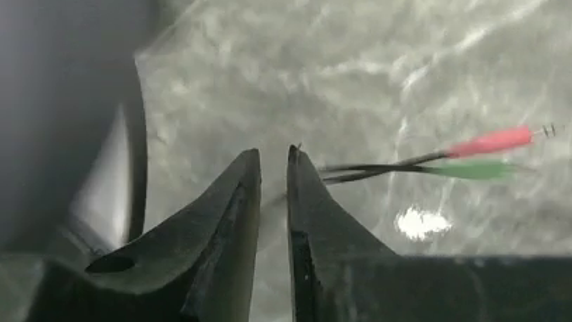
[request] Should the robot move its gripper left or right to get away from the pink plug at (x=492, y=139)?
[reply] Left.
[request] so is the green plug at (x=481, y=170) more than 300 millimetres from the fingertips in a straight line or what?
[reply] Nope.
